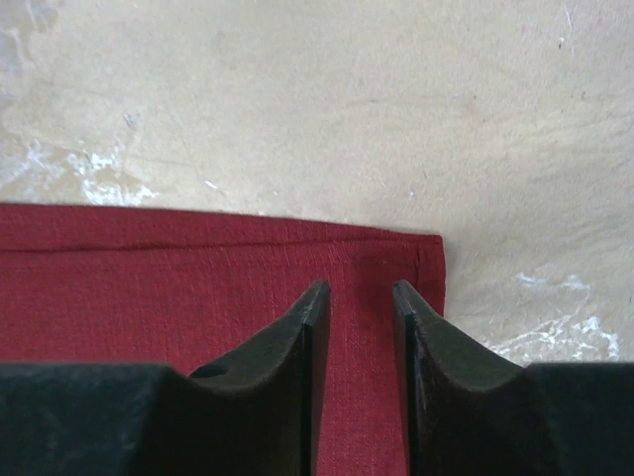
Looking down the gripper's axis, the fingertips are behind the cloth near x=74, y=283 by 2.5 centimeters.
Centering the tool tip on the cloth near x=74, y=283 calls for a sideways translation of 12.9 centimeters to the left.
